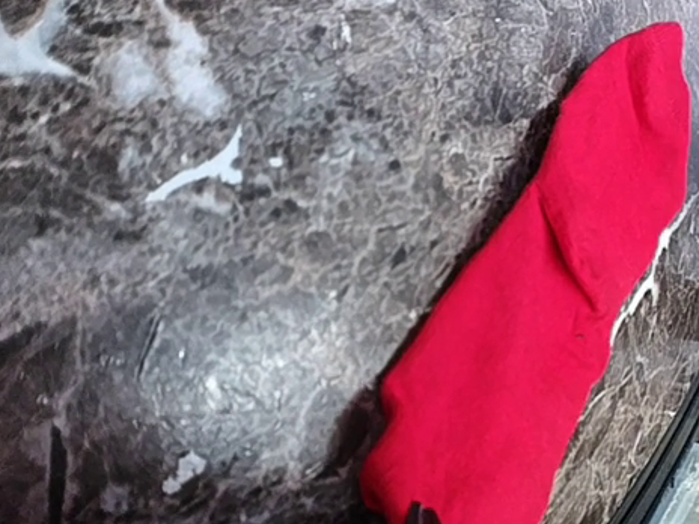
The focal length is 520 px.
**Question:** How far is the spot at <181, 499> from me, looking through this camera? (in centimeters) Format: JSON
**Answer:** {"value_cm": 7.2}

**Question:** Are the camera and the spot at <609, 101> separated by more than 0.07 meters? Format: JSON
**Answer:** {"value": true}

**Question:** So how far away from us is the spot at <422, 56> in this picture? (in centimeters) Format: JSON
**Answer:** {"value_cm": 10.0}

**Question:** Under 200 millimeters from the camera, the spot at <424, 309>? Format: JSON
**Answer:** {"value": true}

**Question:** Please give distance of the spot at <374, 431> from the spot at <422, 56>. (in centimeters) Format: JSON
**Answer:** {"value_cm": 7.6}

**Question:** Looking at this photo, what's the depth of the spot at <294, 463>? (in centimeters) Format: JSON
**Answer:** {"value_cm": 8.5}

